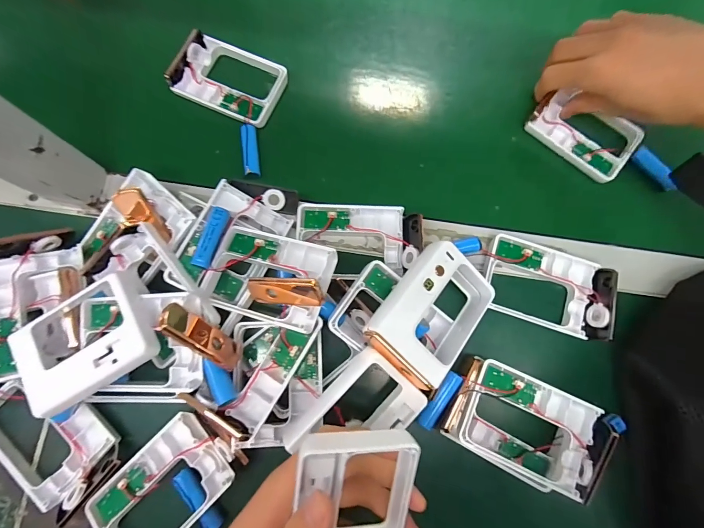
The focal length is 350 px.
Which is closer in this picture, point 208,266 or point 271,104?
point 208,266

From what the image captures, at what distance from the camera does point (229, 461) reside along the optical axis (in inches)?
10.59

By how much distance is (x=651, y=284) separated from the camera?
1.023 feet

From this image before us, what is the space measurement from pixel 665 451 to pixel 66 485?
0.457m

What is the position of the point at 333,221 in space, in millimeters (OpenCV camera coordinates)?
(-16, -38, 311)

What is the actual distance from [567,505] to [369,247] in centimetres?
28.0

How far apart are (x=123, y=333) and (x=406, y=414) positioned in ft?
0.692

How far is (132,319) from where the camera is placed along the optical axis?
9.11 inches

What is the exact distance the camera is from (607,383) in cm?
30.3

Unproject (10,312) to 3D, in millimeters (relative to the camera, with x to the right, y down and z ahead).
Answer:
(-260, 37, 264)

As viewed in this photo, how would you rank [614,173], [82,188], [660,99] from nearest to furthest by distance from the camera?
[660,99] < [82,188] < [614,173]

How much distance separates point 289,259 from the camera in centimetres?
27.2

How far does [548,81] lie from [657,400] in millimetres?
277

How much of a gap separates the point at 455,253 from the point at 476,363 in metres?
0.089

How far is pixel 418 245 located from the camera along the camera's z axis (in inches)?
11.98

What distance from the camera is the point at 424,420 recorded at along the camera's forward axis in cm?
27.7

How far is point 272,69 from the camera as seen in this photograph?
340 mm

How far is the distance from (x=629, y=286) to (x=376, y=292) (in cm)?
23.7

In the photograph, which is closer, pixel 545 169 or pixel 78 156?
pixel 78 156

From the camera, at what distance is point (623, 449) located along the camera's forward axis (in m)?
0.295

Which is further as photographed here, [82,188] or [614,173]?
[614,173]

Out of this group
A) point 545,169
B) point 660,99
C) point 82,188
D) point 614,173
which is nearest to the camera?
point 660,99

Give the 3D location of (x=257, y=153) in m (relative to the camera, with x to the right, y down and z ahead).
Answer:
(-0.089, -0.105, 0.330)
